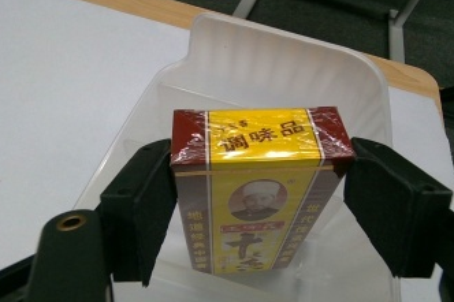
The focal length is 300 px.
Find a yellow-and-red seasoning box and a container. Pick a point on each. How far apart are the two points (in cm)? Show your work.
Yellow-and-red seasoning box: pixel (261, 161), depth ≈ 8.5 cm
Container: pixel (252, 66), depth ≈ 21.0 cm
Offset in the image plane ≈ 5.8 cm
Depth offset = 21.0 − 8.5 = 12.5 cm
Straight-line distance = √(offset in the image plane² + depth offset²) = √(5.8² + 12.5²) = 13.8 cm
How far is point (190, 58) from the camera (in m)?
0.215
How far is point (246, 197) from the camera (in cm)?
9.8
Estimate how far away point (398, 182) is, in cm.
7.2
